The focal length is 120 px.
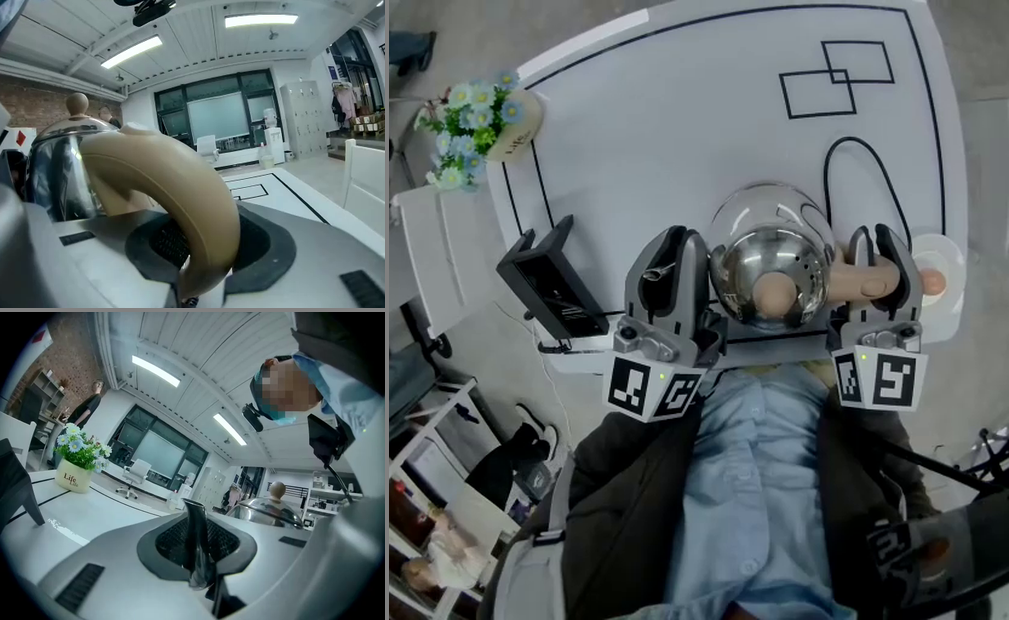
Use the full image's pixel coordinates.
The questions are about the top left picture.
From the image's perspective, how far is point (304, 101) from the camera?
6.458 ft

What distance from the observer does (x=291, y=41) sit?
166.6 centimetres

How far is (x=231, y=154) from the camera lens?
318.7 cm

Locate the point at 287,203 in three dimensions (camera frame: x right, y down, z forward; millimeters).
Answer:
(186, 106, 202)

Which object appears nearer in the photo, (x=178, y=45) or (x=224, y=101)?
(x=178, y=45)

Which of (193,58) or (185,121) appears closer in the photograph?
(193,58)

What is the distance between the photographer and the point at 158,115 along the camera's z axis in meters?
3.659

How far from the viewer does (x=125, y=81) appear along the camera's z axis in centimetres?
307.1

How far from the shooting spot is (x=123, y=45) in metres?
1.702

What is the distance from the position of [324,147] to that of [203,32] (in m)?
3.712

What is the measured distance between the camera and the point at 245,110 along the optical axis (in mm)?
3053

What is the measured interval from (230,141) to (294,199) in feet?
10.781

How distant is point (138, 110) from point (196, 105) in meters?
1.754

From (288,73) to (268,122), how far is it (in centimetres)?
167.7

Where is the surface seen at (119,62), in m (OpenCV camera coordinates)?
(-1.327, -1.520, 1.707)

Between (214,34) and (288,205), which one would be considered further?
(214,34)

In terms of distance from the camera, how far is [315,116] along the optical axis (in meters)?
1.956
